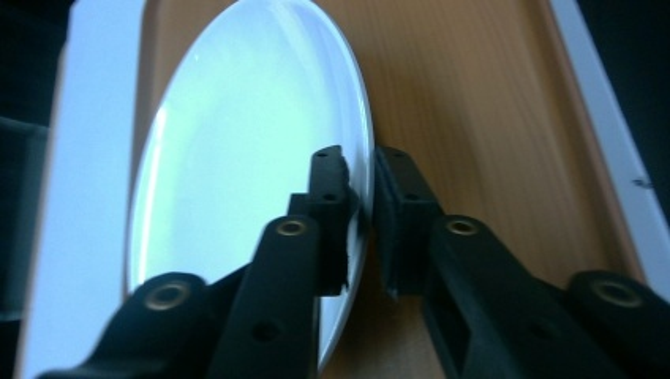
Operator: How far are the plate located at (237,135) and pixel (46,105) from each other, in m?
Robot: 1.690
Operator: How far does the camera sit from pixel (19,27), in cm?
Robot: 130.0
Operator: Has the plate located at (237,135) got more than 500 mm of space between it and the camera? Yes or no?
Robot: No
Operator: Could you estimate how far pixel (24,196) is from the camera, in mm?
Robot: 1398
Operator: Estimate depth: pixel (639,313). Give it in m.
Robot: 0.056
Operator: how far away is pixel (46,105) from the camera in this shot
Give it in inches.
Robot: 55.4
